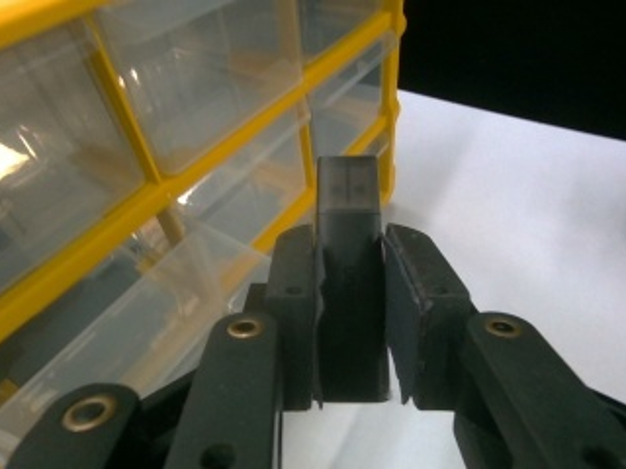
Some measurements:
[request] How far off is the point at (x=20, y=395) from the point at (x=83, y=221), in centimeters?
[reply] 7.3 cm.
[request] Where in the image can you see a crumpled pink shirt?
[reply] Not in frame.
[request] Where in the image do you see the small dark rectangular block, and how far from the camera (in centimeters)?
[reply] (x=349, y=284), 9.2 cm
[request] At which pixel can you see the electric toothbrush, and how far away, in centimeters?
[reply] No electric toothbrush visible.
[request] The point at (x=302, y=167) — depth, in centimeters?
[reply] 32.1 cm.
